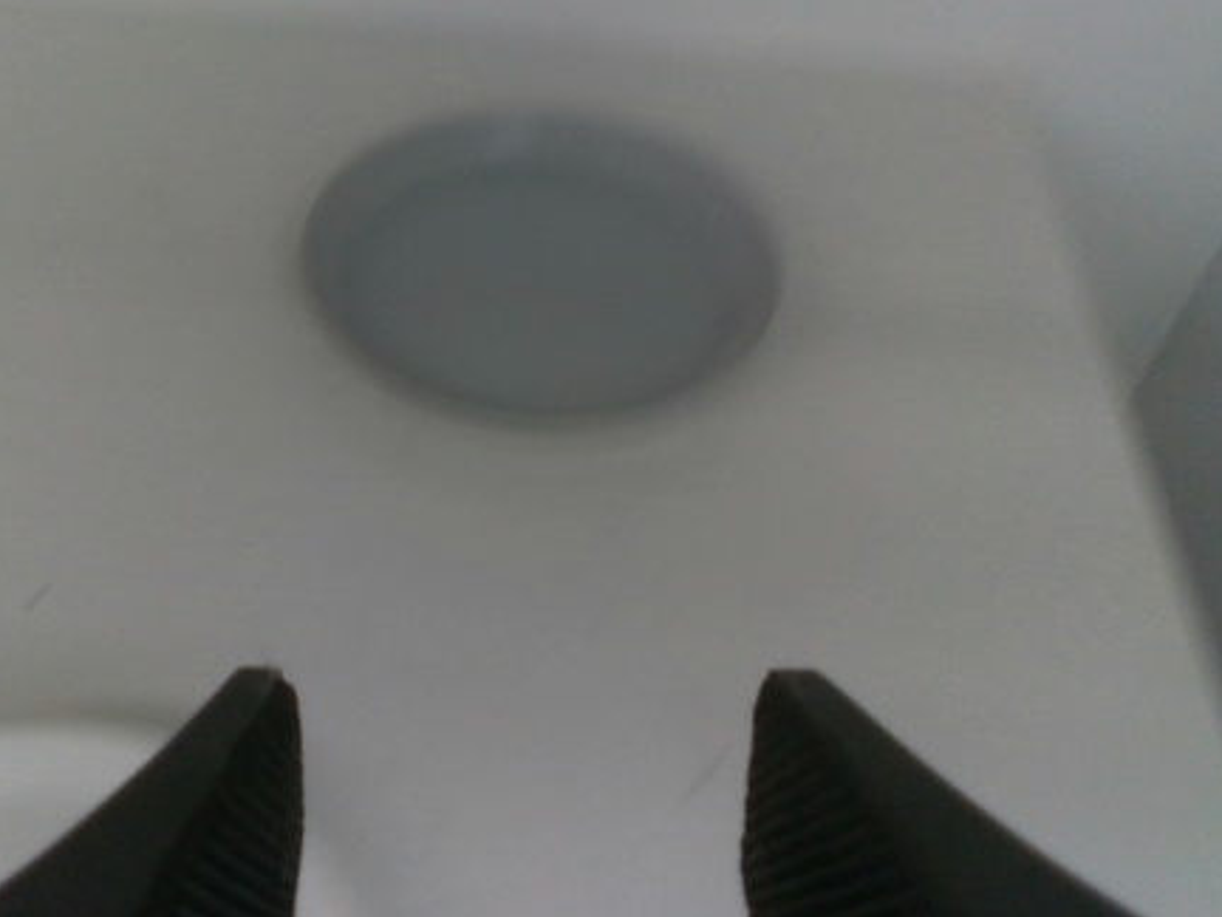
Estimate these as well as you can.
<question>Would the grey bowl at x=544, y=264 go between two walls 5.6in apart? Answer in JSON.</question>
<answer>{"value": false}</answer>
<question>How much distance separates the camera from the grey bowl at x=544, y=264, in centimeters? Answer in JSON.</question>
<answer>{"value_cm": 50.0}</answer>
